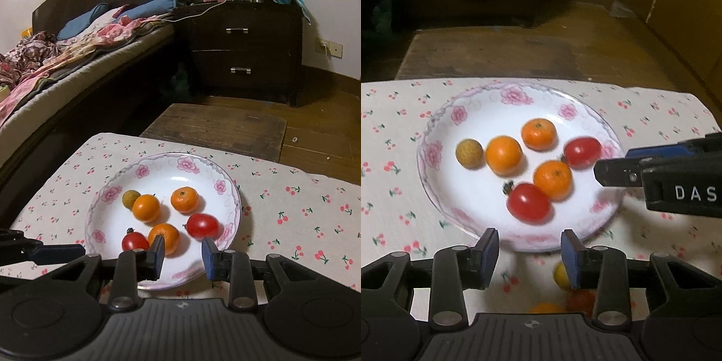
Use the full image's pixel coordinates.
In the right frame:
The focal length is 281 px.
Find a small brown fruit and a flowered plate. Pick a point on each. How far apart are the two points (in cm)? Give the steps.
Small brown fruit: pixel (469, 153), depth ≈ 24.3 cm
Flowered plate: pixel (427, 158), depth ≈ 23.0 cm
Difference in the image plane ≈ 3.5 cm
Depth difference = 24.3 − 23.0 = 1.3 cm
Straight-line distance = √(difference in the image plane² + depth difference²) = √(3.5² + 1.3²) = 3.7 cm
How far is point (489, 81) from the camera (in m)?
0.343
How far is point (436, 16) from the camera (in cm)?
87.9
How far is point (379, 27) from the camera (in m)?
0.747
